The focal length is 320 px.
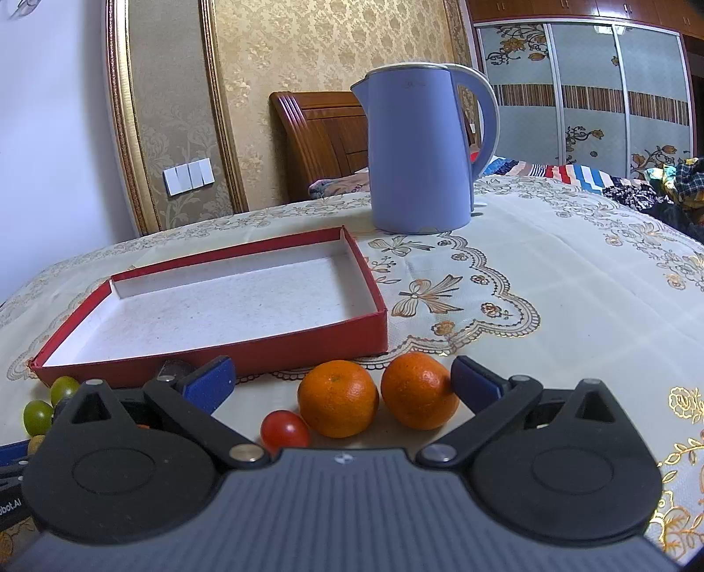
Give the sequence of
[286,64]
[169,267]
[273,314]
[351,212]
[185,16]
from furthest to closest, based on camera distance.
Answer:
[286,64], [185,16], [351,212], [169,267], [273,314]

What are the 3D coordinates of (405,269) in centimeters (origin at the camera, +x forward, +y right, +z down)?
(33.1, 6.4, -0.9)

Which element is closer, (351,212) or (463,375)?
(463,375)

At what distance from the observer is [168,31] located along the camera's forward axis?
0.758 metres

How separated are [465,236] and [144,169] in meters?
0.942

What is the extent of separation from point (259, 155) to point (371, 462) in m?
1.299

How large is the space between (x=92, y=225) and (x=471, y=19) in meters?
3.848

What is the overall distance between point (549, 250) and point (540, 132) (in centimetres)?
332.4

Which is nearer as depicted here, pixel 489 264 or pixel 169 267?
pixel 489 264

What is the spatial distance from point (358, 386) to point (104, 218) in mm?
1084

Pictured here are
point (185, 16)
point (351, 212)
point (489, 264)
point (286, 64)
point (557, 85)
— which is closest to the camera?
point (489, 264)

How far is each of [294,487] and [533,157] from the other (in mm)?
3703

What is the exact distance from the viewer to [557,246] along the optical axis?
12.98 inches

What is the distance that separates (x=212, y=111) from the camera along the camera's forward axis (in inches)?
38.44

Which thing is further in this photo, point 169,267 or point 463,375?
point 169,267

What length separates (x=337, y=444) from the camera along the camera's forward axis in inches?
6.22

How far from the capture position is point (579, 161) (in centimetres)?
249.9

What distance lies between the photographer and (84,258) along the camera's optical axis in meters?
0.634

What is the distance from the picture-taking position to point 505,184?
63.6 cm

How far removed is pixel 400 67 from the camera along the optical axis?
0.347m

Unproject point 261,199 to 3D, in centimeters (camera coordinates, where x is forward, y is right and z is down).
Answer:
(124.3, -32.1, -31.1)

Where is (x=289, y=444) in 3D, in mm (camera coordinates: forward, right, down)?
(145, -26, 81)

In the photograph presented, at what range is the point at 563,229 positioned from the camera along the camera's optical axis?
1.221ft
